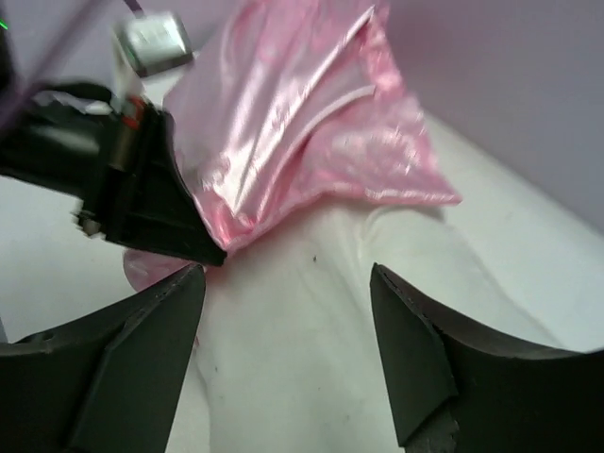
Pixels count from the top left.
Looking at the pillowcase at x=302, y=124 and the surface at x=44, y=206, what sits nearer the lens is the pillowcase at x=302, y=124.
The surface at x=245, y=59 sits 37 cm from the camera.
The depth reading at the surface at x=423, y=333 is 9 cm.
